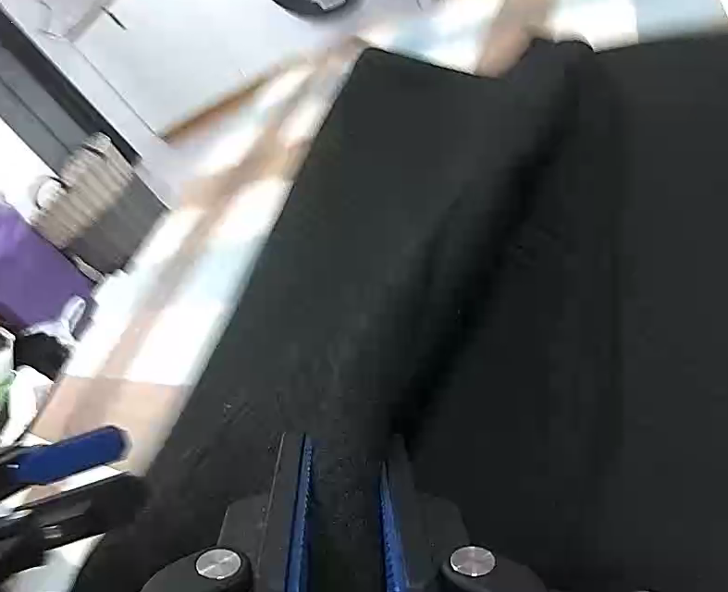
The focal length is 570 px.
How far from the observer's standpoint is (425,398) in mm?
194

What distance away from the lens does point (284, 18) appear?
7.960ft

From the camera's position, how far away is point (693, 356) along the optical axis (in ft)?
0.513

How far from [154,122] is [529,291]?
146.41 inches

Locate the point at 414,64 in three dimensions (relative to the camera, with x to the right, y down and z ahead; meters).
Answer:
(0.033, -0.148, 0.338)

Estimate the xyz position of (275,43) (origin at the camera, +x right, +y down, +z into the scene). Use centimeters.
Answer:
(-42.7, -125.7, 257.8)

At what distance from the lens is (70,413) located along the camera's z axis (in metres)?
0.416

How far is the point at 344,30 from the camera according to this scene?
2324 mm

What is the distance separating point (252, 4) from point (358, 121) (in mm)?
2542

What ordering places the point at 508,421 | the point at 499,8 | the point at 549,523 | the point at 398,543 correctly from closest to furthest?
the point at 398,543, the point at 549,523, the point at 508,421, the point at 499,8

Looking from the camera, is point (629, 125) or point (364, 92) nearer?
point (629, 125)

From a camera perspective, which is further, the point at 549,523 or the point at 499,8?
the point at 499,8

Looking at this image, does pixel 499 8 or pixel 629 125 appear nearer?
pixel 629 125

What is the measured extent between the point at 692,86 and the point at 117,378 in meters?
0.433

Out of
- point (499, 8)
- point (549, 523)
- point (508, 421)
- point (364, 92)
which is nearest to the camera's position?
point (549, 523)

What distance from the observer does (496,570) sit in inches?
2.98

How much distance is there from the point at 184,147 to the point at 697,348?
3.491m

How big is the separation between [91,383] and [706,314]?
1.448ft

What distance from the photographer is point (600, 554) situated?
13.3 cm

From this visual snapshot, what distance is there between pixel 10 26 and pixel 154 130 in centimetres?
127.4

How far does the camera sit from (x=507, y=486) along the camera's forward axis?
0.161 metres

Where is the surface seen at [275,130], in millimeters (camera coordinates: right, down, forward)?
(-94, -179, 586)

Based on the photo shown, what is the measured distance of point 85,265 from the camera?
72.14 inches
